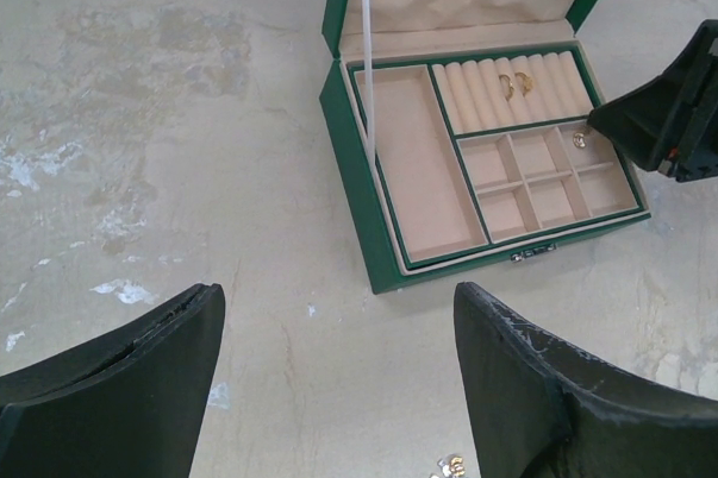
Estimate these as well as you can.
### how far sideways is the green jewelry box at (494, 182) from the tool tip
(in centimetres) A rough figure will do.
11 cm right

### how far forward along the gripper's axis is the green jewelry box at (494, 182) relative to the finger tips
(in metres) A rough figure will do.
0.20 m

